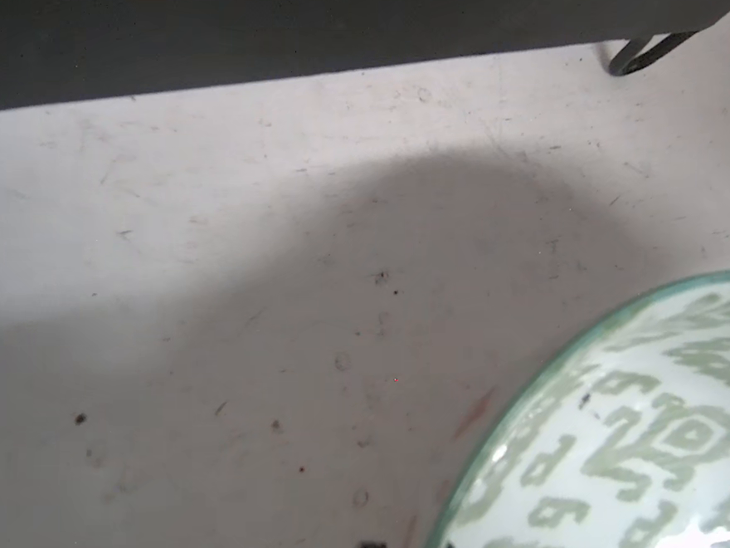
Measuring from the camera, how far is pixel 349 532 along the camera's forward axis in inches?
5.13

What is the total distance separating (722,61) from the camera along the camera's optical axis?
0.604ft

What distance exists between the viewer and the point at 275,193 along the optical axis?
13.6 centimetres

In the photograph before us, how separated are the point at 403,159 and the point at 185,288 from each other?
0.06 metres

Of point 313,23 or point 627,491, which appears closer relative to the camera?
point 313,23

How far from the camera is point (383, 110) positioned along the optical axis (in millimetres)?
146

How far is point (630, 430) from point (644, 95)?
10.5 centimetres

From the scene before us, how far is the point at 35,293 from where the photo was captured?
0.12 metres

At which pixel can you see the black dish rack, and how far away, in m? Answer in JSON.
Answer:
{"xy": [211, 3], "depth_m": 0.088}

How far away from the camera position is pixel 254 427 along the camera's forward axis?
12.8 cm

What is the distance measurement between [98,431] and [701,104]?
0.20m

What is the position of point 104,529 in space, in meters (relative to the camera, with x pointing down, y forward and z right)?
(0.047, 0.118, -0.052)

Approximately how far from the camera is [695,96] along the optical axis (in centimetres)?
17.8

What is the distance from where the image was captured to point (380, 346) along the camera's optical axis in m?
0.14

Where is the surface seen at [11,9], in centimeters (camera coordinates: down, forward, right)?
(-3.4, 7.9, -4.8)

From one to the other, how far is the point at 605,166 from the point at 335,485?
114 mm

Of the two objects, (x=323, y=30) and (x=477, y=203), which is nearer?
(x=323, y=30)

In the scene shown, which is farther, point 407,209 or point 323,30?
point 407,209
